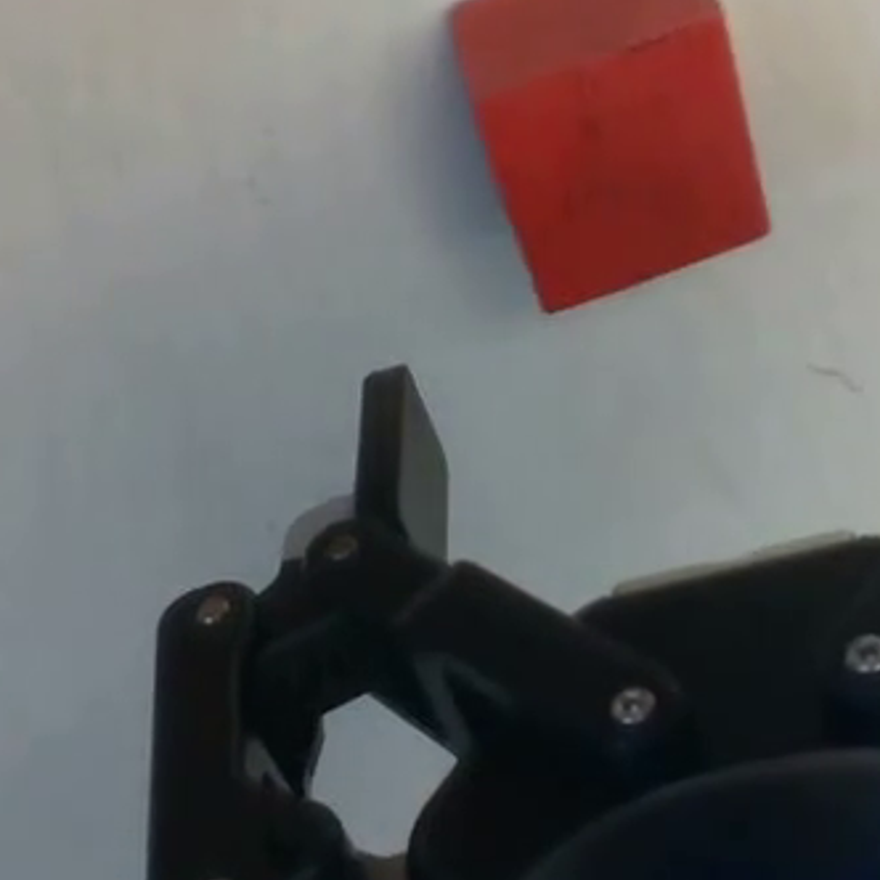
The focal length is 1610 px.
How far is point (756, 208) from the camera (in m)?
0.316
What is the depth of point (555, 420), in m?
0.401
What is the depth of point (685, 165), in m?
0.308
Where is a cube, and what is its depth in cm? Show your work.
Position in the image: (597, 70)
Endpoints: (492, 162), (735, 72)
Size in pixels = √((735 − 492)² + (162 − 72)²) = 259 px
Actual size ≈ 4.8 cm
Depth = focal length × actual size ÷ size in pixels = 1610 × 4.8 ÷ 259 = 29.8 cm
